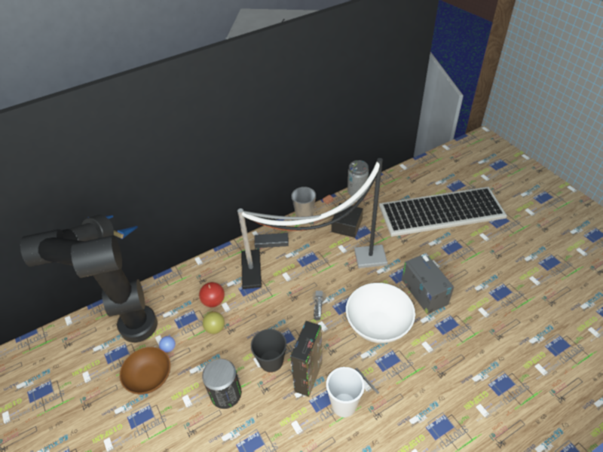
Q: Would you say the cup near (304, 197) lies more than 10ft from where the camera is?
A. No B. Yes
A: A
Q: Would you say the keyboard near (441, 211) lies more than 2ft from where the camera is?
A. No B. Yes
A: B
Q: Would you say the bowl near (145, 371) lies more than 2ft from where the camera is?
A. Yes B. No
A: A
Q: Would you say the spot at pixel (330, 355) lies more than 3ft from where the camera is?
A. Yes B. No
A: A
Q: Would you say the spot at pixel (388, 297) lies more than 2ft from where the camera is?
A. No B. Yes
A: B
Q: Would you say the spot at pixel (146, 136) lies more than 6ft from where the camera is?
A. No B. Yes
A: A
